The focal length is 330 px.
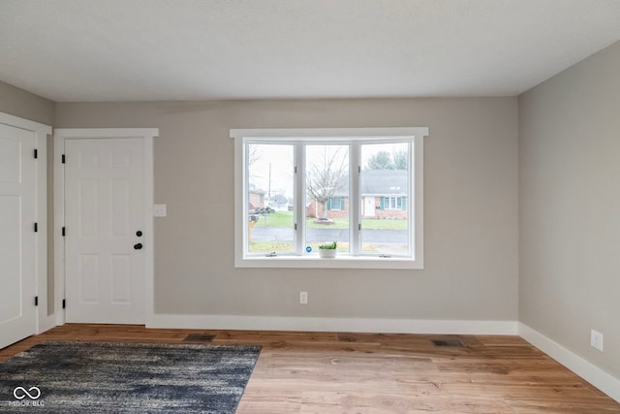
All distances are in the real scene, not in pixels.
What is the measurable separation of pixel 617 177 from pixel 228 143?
3210 millimetres

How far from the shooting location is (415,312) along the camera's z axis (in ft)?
11.0

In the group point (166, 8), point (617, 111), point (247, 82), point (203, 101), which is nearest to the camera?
point (166, 8)

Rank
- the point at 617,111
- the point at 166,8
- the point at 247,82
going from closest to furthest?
1. the point at 166,8
2. the point at 617,111
3. the point at 247,82

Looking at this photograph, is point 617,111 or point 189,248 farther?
point 189,248

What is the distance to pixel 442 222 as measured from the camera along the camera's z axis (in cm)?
333

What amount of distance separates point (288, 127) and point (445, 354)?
2591 millimetres

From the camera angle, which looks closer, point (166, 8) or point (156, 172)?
point (166, 8)

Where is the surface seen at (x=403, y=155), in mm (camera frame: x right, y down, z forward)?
(992, -545, 3486)

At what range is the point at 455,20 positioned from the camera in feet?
6.36

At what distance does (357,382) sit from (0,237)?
332 cm

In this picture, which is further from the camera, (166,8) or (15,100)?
(15,100)

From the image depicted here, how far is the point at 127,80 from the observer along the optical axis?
2871 mm

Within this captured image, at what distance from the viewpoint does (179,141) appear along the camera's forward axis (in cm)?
346

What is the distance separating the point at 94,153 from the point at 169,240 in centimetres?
125

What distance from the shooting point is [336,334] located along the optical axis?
3.32 metres

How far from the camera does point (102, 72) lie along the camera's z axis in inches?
106

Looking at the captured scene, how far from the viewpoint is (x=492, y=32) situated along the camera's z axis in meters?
2.07

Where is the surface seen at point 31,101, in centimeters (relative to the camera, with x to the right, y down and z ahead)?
(-271, -103, 319)

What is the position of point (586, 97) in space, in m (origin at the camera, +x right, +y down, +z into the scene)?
(2.08, -0.82, 2.46)

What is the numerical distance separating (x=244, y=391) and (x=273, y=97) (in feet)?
8.55

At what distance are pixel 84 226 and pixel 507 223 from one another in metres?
4.42

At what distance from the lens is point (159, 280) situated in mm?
3477
